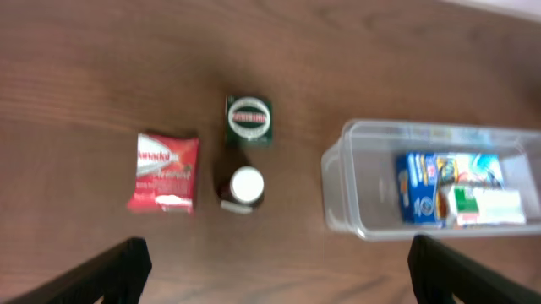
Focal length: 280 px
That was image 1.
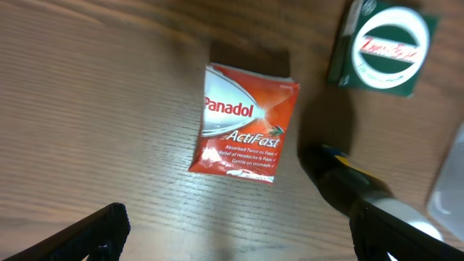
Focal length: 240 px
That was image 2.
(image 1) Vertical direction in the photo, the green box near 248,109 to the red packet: down.
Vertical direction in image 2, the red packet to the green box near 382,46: up.
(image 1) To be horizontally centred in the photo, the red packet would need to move right.
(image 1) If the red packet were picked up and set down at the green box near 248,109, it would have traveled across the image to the right.
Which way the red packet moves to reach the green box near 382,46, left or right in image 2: right.
